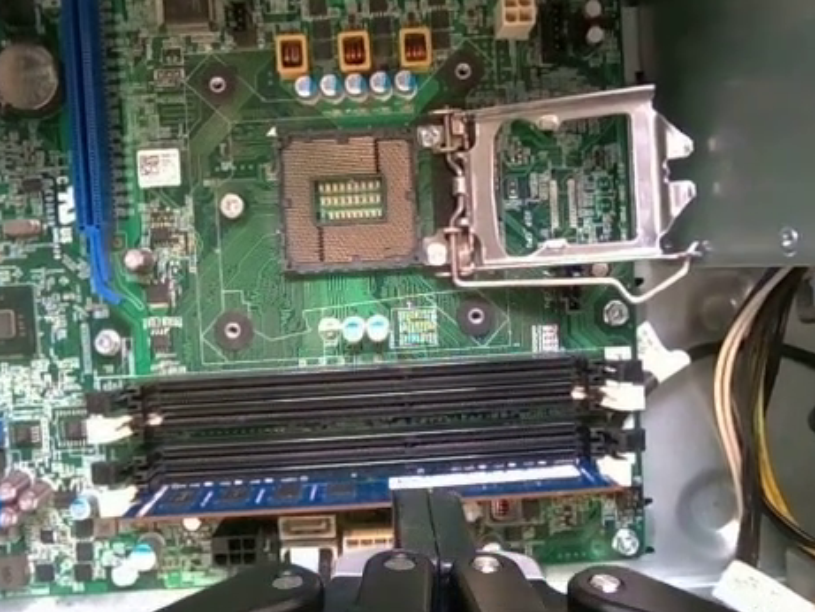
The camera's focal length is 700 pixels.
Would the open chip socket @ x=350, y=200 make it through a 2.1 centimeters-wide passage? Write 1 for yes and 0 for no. 0
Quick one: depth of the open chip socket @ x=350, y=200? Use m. about 0.214 meters
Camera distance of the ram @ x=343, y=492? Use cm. about 19.6 centimeters
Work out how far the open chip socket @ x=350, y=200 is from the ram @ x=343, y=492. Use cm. about 8.6 centimeters
